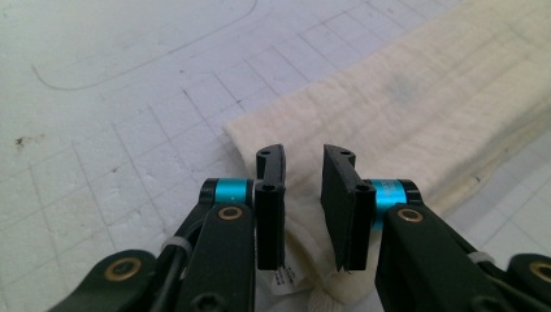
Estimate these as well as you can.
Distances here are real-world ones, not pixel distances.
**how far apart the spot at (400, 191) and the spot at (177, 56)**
14.4 cm

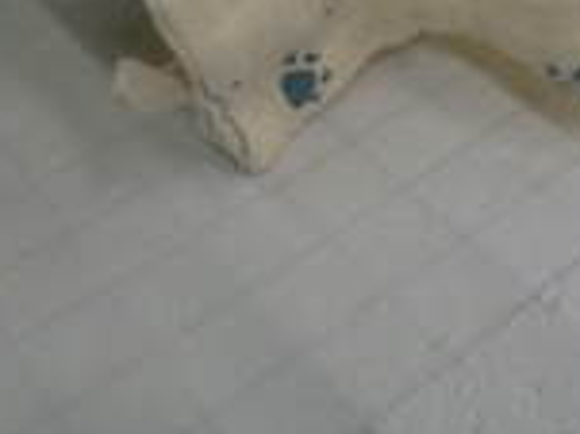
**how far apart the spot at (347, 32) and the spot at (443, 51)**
3.3 cm

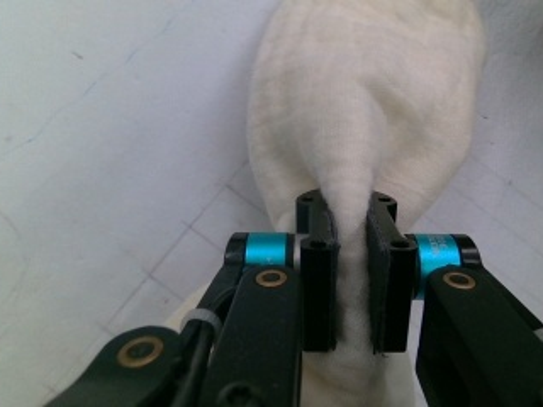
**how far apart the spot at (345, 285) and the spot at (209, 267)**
5.6 cm

